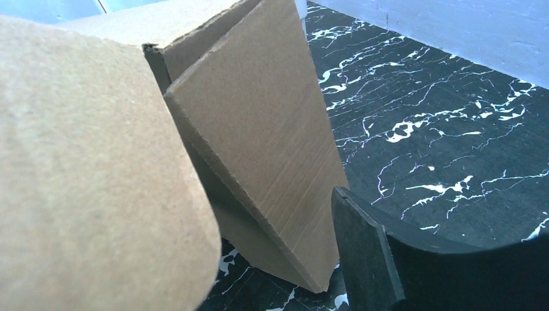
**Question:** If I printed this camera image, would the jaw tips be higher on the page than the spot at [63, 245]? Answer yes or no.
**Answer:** yes

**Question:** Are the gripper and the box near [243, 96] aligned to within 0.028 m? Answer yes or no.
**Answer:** no

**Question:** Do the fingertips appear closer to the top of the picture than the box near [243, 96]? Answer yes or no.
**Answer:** no

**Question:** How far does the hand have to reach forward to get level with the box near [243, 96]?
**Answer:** about 0.009 m

